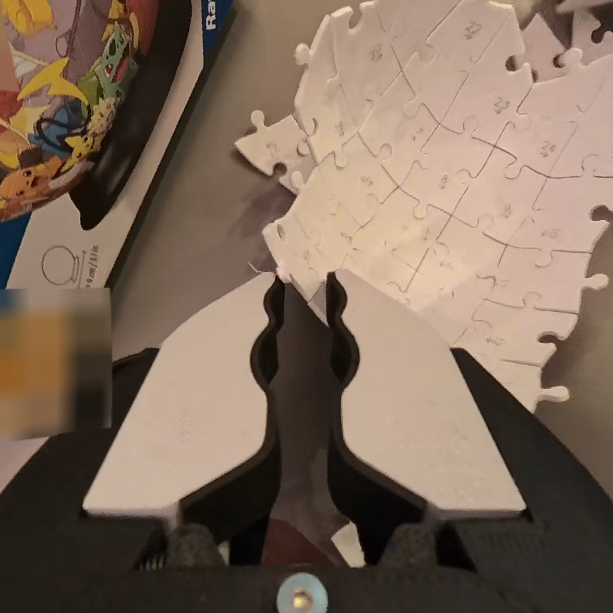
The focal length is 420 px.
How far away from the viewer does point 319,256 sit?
14.5 cm

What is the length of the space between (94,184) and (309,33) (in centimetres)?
10.8

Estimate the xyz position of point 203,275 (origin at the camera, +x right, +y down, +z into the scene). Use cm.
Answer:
(-4.2, -1.3, 17.0)

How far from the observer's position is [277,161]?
0.170m

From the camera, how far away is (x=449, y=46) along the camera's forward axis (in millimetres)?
144

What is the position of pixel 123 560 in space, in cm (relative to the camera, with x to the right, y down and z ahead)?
(-2.5, 3.4, 5.6)

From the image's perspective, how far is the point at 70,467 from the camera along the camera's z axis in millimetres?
68

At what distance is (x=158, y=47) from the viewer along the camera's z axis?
135mm

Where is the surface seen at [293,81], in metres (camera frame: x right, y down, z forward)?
(-0.006, -0.092, 0.173)

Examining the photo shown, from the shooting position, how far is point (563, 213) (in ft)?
0.484

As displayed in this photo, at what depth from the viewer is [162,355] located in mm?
91

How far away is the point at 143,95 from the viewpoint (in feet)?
0.451

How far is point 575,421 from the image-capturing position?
17.5 cm
